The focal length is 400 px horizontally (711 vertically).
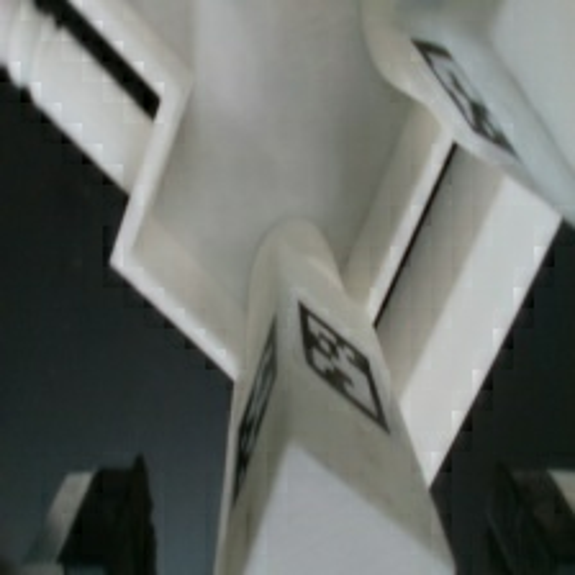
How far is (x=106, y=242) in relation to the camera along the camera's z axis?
0.467ft

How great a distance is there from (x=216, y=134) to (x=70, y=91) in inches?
1.69

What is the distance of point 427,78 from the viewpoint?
0.317 ft

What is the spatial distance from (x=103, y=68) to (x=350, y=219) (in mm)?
86

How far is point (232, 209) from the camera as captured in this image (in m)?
0.141

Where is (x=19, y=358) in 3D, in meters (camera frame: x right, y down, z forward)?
(-0.099, 0.015, 0.148)

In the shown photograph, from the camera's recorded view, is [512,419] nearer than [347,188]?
No

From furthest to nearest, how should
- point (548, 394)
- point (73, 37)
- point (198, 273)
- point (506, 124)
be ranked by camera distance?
point (548, 394), point (198, 273), point (73, 37), point (506, 124)

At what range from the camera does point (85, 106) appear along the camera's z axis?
11.6cm

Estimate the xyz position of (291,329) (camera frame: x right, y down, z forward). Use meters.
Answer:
(0.000, 0.006, 0.085)

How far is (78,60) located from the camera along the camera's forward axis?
4.54 inches

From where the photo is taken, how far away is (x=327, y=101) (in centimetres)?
13.6

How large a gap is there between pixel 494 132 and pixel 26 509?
17.9cm

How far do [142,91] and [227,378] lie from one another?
0.214 ft

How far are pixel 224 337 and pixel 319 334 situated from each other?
44mm

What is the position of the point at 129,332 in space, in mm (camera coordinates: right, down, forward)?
(-60, 10, 149)

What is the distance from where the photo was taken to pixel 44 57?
11.2cm

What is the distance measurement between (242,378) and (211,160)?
47mm

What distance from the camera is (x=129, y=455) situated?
15.9cm

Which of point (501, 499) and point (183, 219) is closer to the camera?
point (501, 499)

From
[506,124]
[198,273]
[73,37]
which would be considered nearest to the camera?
[506,124]

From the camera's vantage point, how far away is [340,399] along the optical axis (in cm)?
7.7
